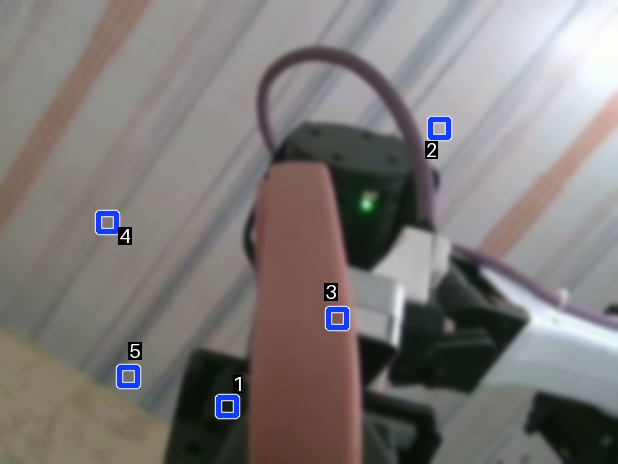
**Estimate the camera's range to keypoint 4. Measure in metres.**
0.750 meters.

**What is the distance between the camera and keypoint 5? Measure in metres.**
0.819 meters.

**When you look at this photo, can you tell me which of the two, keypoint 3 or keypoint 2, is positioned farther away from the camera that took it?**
Keypoint 2.

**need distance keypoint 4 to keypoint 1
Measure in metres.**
0.572 meters.

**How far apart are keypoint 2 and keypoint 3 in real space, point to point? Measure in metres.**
0.690 meters.

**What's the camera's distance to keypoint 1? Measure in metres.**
0.227 meters.

